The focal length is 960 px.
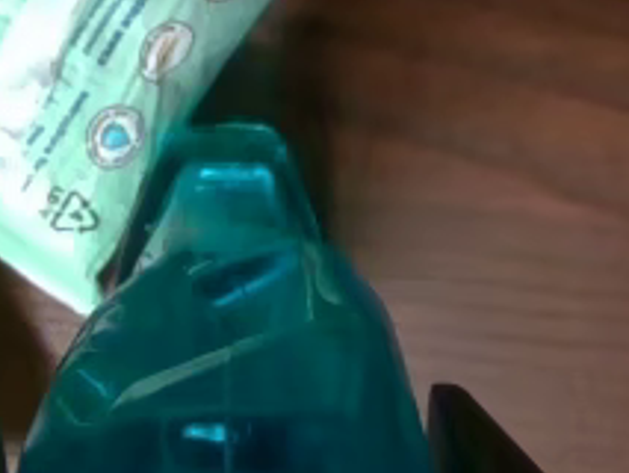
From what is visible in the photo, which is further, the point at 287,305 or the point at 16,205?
the point at 16,205

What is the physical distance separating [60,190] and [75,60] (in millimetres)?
26

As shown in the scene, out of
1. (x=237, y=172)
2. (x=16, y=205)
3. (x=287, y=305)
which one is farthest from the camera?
(x=16, y=205)

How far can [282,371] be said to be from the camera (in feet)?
0.268

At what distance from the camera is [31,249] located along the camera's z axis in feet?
0.606

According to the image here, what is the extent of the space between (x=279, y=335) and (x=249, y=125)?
110 mm

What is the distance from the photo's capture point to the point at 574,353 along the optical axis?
20.7 cm

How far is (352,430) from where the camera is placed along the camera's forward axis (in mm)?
79

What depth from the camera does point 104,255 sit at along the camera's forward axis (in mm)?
189

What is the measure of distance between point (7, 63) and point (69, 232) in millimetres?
36

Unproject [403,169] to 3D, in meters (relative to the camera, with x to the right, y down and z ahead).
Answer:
(0.017, -0.014, 0.200)

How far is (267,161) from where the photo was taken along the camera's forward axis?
0.167m

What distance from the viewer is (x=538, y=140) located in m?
0.199

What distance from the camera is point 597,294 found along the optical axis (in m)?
0.204

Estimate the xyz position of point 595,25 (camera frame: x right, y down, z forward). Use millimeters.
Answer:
(54, -42, 194)
